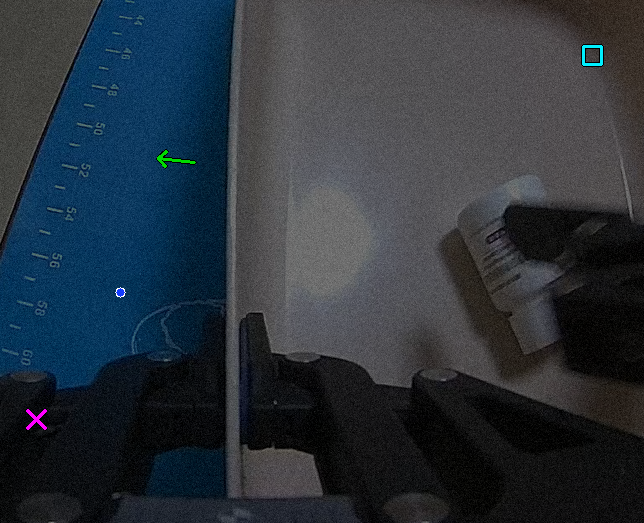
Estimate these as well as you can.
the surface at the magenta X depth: 7.9 centimeters
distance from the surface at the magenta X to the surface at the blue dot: 15.0 centimeters
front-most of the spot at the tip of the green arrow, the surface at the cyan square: The spot at the tip of the green arrow
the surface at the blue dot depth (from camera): 22.5 centimeters
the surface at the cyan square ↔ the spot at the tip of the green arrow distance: 22.8 centimeters
